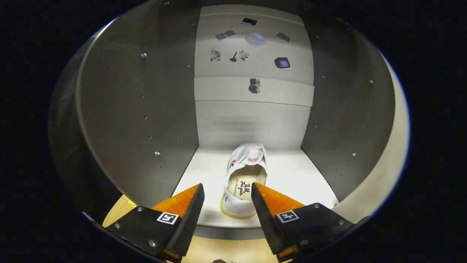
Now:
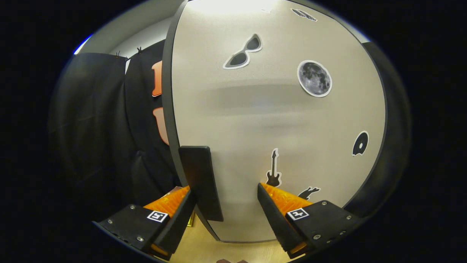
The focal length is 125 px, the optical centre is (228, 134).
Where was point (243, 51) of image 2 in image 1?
moved
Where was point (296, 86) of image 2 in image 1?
moved
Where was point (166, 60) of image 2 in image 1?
moved
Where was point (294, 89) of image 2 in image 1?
moved
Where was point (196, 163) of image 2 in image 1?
moved
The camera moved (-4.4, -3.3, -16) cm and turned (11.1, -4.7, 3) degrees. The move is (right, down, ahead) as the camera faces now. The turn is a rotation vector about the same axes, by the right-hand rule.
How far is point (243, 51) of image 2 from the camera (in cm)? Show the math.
Match in image 1: it moved, so can't triangulate
Depth by eye ≈ 9.5 cm
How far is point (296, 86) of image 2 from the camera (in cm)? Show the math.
Match in image 1: it moved, so can't triangulate
Depth by eye ≈ 9.8 cm
